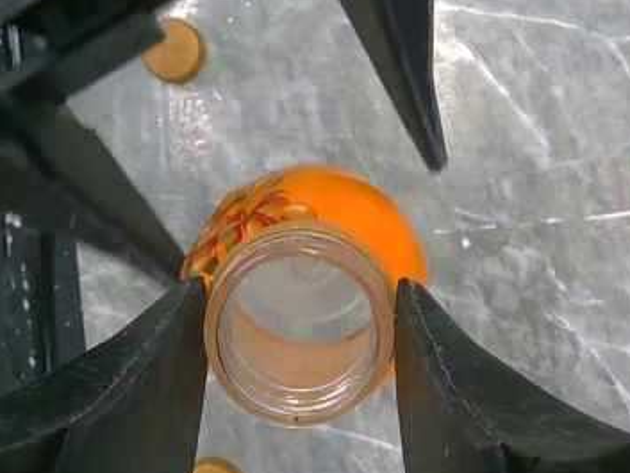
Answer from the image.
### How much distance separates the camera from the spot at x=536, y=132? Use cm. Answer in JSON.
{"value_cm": 44}

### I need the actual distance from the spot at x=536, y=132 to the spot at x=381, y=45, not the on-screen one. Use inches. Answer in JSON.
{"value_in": 11}

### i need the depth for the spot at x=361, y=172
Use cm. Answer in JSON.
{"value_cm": 45}

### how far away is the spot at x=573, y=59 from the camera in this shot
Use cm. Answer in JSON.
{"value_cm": 44}

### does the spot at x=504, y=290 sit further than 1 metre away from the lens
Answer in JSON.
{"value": false}

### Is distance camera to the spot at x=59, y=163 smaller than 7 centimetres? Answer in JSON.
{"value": false}

